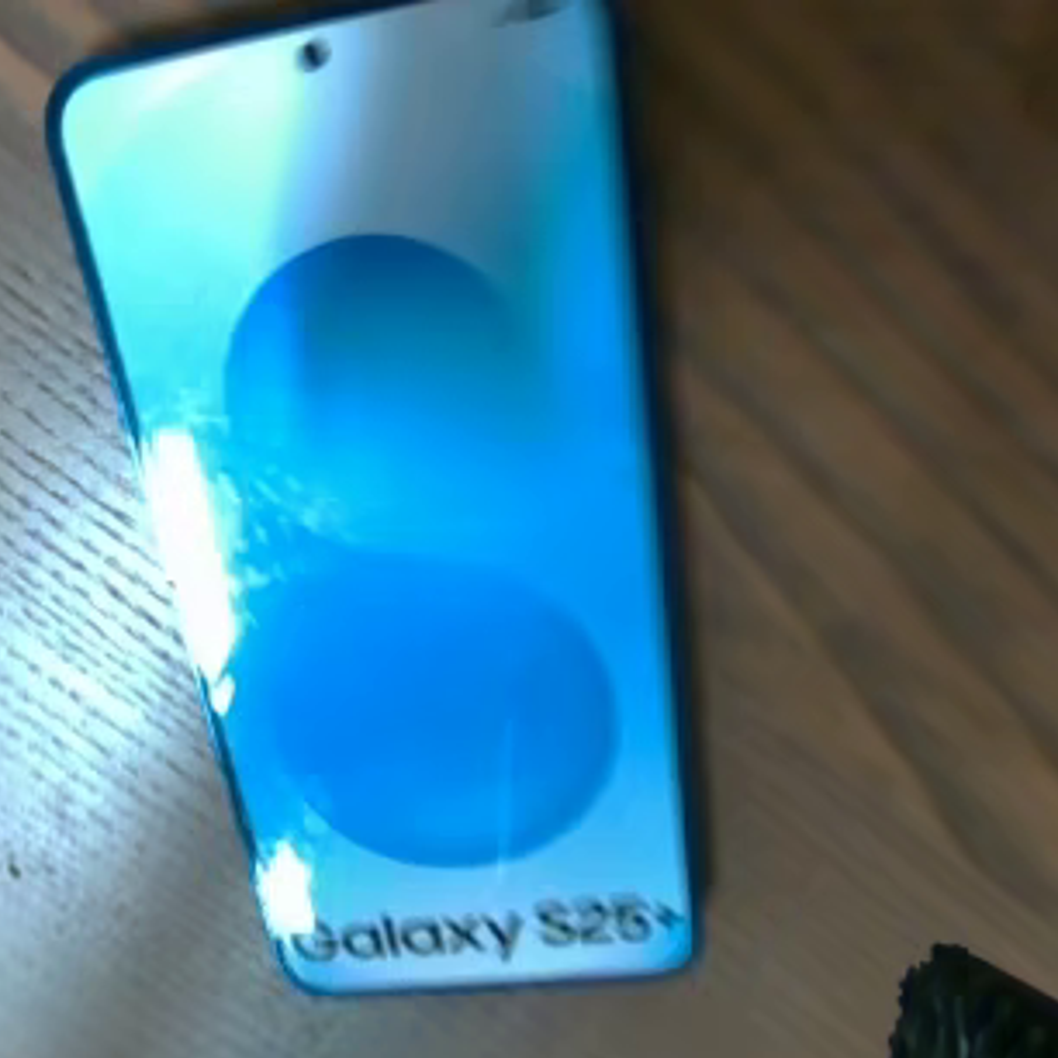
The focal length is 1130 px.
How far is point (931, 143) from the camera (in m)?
0.15
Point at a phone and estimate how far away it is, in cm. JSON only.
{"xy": [347, 174], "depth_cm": 14.8}
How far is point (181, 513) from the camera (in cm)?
17.1
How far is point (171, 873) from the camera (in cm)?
21.0
